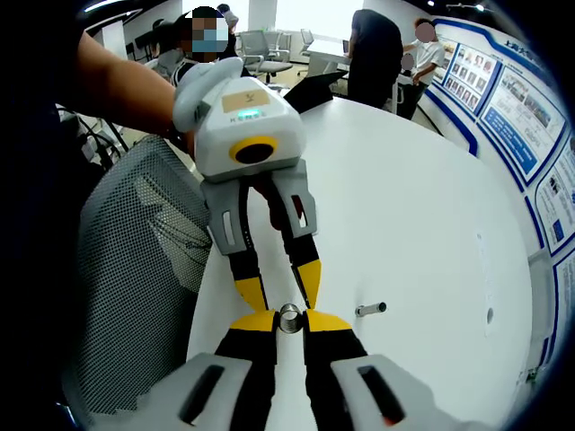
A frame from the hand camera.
depth at pixel (437, 188)	14 inches
estimated 3D distance, pixel (373, 273) to pixel (296, 132)	9 inches
range to pixel (296, 132)	4 inches
